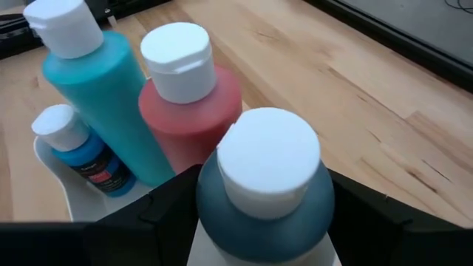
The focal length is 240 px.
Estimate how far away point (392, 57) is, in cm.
33.2
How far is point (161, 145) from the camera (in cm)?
12.1
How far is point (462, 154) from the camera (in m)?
0.240
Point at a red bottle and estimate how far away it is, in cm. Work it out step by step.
Pixel: (188, 104)
Endpoints: (143, 117), (224, 68)
Size in the image = sqrt((224 - 143)**2 + (117 - 68)**2) = 95 px
Real size ~ 4.4 cm
Depth = focal length * real size / size in the image = 240 * 4.4 / 95 = 11.1 cm
